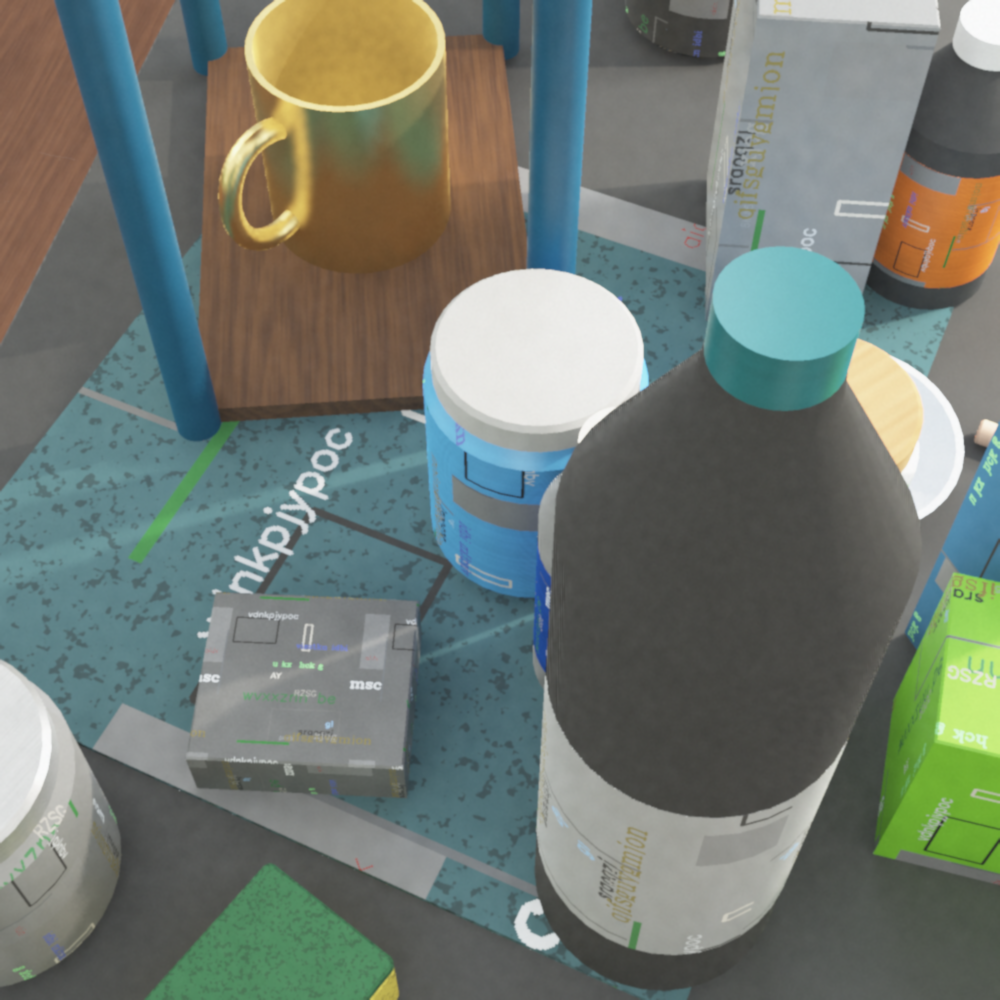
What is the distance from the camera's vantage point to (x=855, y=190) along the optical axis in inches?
24.96

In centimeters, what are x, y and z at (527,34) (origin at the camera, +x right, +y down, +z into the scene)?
(1.5, -25.1, 82.7)

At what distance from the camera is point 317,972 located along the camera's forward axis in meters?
0.505

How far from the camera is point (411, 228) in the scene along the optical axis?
2.298 feet

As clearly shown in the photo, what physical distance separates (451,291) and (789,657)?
397 mm

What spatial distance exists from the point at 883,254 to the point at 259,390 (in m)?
0.289

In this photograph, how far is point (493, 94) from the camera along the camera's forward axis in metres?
0.782

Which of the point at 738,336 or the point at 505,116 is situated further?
the point at 505,116

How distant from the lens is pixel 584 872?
1.561 ft

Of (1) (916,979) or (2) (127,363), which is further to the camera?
(2) (127,363)

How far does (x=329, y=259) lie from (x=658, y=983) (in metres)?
0.356

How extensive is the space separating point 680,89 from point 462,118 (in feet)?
0.392

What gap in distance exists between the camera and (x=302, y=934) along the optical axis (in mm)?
512

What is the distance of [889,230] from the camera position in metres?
0.688

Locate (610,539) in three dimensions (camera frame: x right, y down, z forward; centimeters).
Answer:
(2.5, 0.9, 34.7)

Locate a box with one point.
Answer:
[307,695]

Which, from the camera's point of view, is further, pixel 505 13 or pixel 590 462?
pixel 505 13

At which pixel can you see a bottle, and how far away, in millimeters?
(714, 627), 339 millimeters

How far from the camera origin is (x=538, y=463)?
545 millimetres
